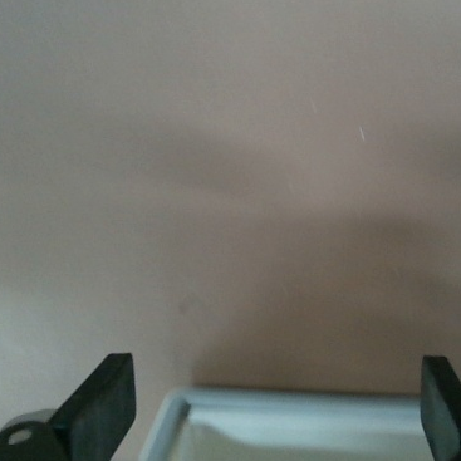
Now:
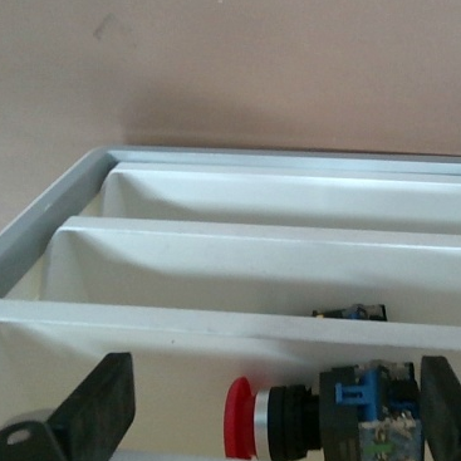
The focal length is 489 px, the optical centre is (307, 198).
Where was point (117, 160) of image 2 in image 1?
[190, 403]
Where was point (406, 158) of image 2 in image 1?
hidden
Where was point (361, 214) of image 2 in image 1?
[394, 446]
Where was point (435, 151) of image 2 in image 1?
hidden
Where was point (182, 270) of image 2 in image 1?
out of view
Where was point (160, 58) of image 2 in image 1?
[230, 326]
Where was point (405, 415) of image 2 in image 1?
out of view
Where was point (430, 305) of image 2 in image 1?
out of view
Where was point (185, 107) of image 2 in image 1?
[248, 359]
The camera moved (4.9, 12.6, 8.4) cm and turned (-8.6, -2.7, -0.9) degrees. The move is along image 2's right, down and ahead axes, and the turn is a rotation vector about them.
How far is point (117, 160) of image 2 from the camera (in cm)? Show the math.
Match in image 1: (190, 403)
Lens distortion: small
With the camera's turn undone = (190, 403) rotated by (8.6, 2.7, 0.9) degrees = (217, 318)
Shift in y = 318 - 160 = 158 px
Pixels from centre = 318 - 198 = 120 px
Depth = (focal length * move down - pixels from centre * move ahead) / shift = (489 * 12.6 - 120 * 8.4) / 158 = (6161.4 - 1008) / 158 = 5153.4 / 158 = 32.6 cm
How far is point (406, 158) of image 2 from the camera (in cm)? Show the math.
Match in image 1: hidden, so can't triangulate
Depth: about 30.9 cm
